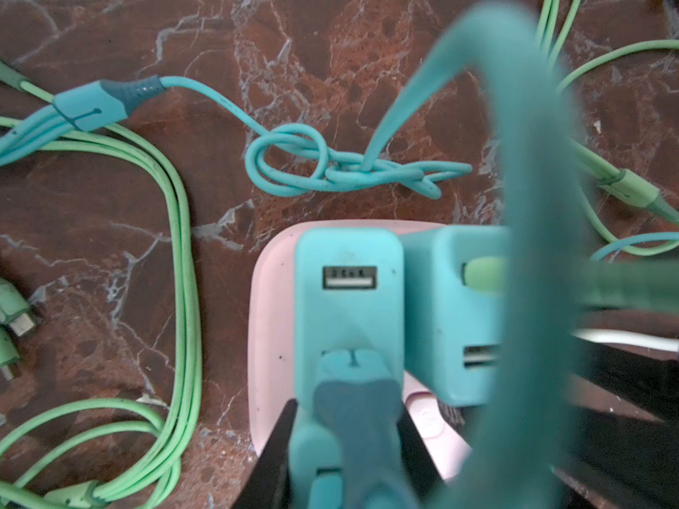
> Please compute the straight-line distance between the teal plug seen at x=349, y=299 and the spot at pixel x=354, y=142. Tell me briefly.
Roughly 100 millimetres in a straight line.
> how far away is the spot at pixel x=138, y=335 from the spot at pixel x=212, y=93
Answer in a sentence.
The distance is about 111 millimetres.
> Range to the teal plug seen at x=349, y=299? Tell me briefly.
Estimated at 65 millimetres.
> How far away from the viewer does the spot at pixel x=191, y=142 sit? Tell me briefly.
Around 139 millimetres.
